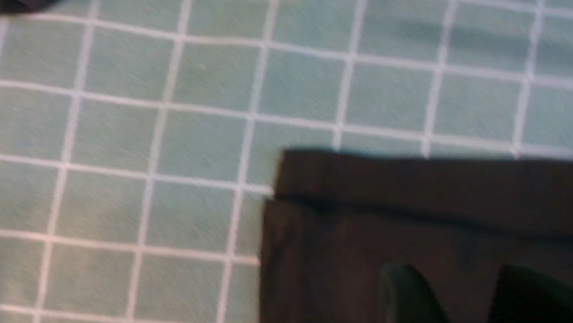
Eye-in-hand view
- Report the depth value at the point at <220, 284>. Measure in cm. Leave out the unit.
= 25.9
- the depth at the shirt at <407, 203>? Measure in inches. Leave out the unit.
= 10.4
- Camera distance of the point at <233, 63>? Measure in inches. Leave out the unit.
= 10.4
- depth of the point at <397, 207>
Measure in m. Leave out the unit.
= 0.264
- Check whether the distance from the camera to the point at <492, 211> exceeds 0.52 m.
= no
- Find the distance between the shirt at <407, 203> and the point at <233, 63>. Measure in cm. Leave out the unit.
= 11.7
